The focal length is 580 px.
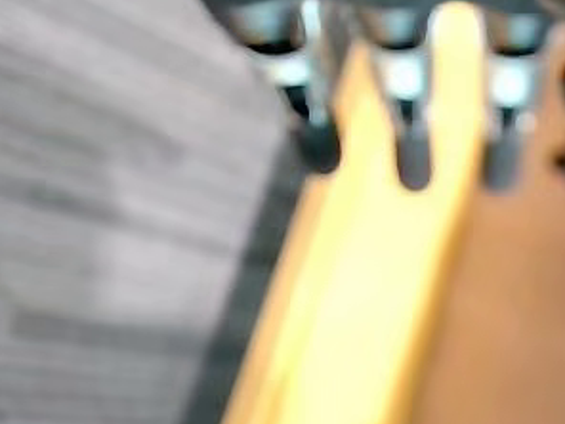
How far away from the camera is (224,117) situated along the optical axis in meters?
0.718

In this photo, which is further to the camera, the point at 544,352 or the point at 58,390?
the point at 58,390

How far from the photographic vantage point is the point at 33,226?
63.0 centimetres

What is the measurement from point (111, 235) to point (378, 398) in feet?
1.058

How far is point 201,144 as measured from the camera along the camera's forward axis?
706 millimetres

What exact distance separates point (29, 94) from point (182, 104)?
13.8 centimetres

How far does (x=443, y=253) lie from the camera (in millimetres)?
608

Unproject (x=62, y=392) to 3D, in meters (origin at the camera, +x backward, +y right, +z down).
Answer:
(-0.647, -0.219, 0.187)

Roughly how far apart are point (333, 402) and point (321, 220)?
17.5 centimetres

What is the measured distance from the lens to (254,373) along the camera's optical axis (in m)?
0.547

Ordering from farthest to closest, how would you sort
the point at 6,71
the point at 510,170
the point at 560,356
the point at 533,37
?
the point at 6,71 → the point at 560,356 → the point at 510,170 → the point at 533,37

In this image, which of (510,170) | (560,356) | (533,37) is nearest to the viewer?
(533,37)

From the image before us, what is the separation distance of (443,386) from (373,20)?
0.524 metres

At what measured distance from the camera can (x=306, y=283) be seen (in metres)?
0.540

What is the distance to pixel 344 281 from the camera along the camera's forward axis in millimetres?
547

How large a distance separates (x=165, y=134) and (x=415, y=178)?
0.556 metres

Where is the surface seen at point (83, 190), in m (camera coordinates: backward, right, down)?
(-0.650, -0.187, -0.017)

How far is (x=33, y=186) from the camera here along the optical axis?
2.063 ft

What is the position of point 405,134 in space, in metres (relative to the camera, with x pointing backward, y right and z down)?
(-0.138, 0.029, -0.018)

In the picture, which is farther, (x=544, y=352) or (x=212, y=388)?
(x=212, y=388)

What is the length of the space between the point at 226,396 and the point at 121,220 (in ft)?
0.798

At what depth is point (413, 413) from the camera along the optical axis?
58.7 cm

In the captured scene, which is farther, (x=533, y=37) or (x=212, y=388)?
(x=212, y=388)
